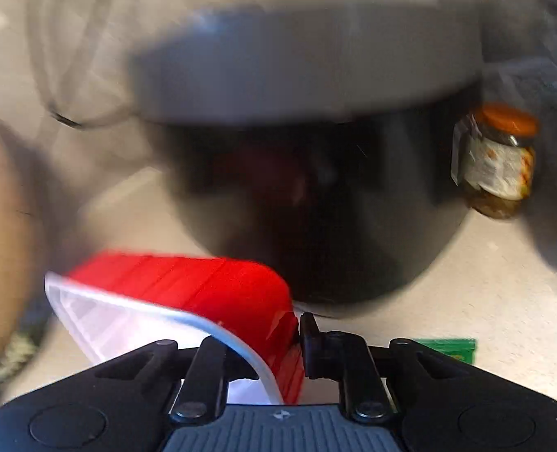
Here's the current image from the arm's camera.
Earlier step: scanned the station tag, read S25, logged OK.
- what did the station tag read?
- S25
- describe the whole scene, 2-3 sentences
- A large, dark, rounded vessel takes up most of the upper view, standing on a light beige surface. A glass jar with an orange lid is to its right, and a blurry tan object is at the left edge. In the foreground, a shiny red and white object is at the black gripper's fingers, with a small green item partly visible behind the gripper.
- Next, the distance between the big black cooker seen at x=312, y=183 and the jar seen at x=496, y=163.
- 22 cm.
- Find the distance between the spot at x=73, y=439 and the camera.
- 4 cm.
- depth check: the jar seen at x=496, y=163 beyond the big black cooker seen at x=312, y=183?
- Yep.
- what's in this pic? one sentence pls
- A black gripper at the bottom of the view with a red and white object at its fingers, in front of a large rounded black vessel on a light surface.
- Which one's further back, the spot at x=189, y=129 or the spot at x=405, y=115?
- The spot at x=189, y=129.
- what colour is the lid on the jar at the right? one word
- Orange
